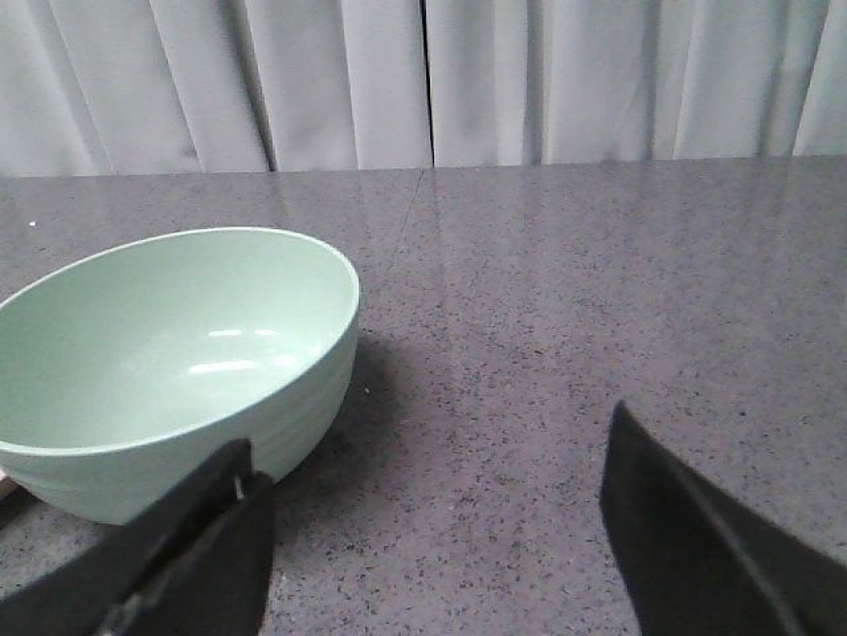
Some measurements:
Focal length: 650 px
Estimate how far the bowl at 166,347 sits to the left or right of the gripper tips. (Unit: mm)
Left: 165 millimeters.
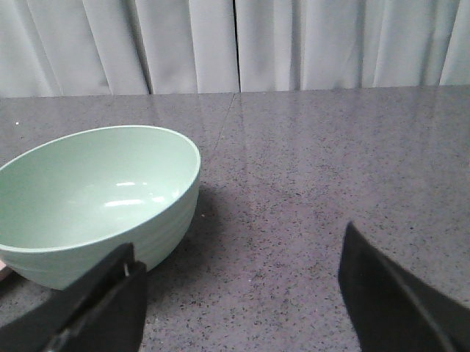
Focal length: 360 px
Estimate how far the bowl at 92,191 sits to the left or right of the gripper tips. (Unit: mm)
Left: 165 millimeters.
